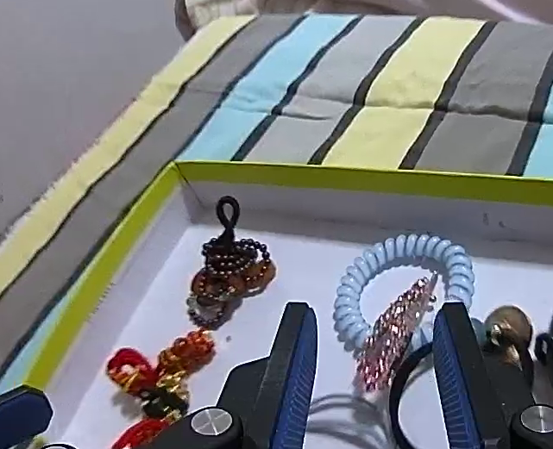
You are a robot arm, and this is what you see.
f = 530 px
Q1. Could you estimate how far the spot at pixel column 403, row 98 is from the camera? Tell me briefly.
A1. Approximately 27.7cm.

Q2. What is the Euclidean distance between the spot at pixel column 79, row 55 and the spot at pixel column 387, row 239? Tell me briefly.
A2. ~122.1cm

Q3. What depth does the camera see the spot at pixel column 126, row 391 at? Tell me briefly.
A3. Its depth is about 20.3cm.

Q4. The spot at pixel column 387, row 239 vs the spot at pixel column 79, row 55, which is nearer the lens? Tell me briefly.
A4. The nearer one is the spot at pixel column 387, row 239.

